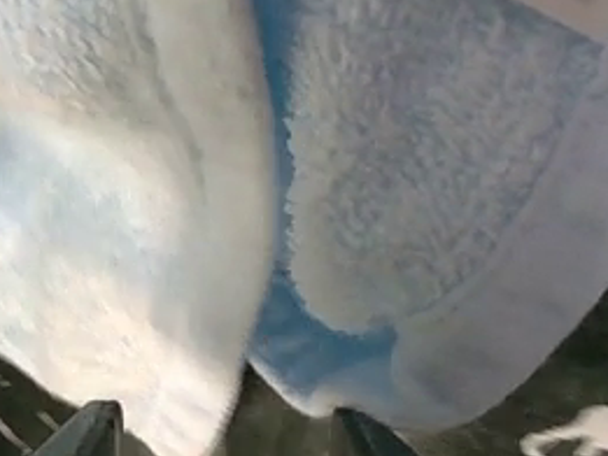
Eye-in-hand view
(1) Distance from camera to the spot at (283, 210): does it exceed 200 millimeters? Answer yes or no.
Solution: No
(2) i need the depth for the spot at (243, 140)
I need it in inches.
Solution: Roughly 5.0 inches from the viewpoint.
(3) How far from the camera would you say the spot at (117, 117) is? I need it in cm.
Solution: Somewhere near 13.4 centimeters.
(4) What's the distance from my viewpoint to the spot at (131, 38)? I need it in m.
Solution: 0.126 meters, roughly.
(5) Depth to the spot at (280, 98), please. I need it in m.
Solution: Around 0.127 meters.
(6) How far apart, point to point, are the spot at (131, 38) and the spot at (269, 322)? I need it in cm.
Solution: The distance is about 4.8 centimeters.
